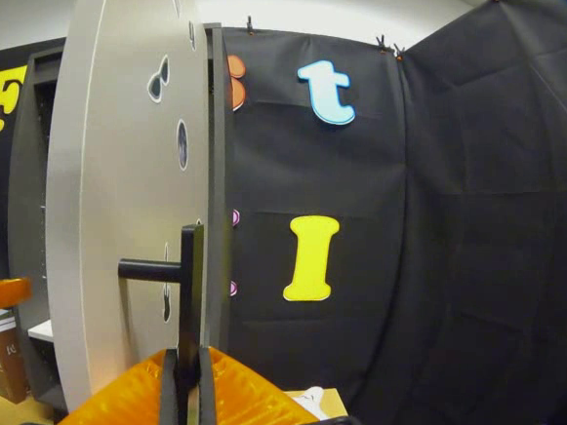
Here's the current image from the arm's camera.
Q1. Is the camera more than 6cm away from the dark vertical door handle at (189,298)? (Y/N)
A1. Y.

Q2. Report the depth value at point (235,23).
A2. 101.4cm.

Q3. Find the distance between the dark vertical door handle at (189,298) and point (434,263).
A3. 98.1cm.

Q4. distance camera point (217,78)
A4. 42.5cm.

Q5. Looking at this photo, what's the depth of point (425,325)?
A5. 90.7cm.

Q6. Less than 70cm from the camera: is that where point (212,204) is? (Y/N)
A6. Y.

